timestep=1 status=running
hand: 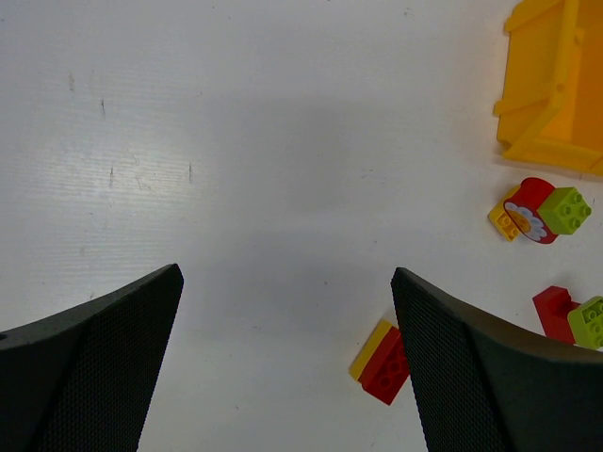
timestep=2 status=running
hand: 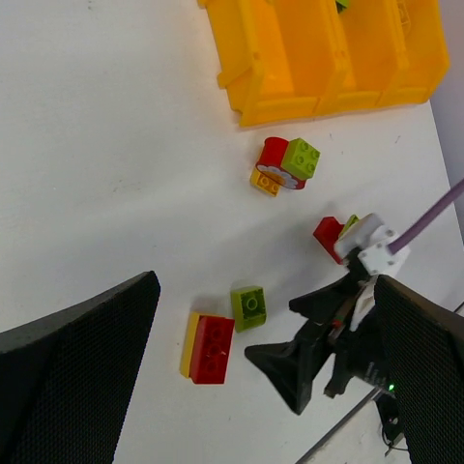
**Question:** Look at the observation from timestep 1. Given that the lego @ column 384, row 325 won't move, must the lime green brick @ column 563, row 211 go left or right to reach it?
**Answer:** Left.

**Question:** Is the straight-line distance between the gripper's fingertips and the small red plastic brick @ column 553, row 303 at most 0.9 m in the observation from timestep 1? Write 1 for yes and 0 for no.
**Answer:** 1

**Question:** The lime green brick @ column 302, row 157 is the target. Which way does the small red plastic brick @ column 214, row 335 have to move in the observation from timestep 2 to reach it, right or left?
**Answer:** Right.

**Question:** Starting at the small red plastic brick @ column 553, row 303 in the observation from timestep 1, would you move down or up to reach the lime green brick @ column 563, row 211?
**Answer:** Up.

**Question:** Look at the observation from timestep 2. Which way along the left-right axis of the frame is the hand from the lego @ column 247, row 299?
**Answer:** Right.

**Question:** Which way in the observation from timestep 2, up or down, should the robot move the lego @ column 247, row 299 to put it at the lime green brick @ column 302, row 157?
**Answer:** Up.

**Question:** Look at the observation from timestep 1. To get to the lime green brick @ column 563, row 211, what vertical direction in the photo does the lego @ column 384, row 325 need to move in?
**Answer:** Up.

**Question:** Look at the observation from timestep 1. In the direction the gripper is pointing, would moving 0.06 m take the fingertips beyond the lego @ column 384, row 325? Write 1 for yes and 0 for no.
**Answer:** 0

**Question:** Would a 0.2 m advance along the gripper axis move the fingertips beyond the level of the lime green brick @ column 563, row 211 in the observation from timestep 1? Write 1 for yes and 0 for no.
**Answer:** 1

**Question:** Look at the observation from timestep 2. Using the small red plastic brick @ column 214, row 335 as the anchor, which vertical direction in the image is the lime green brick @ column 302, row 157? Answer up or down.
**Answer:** Up.

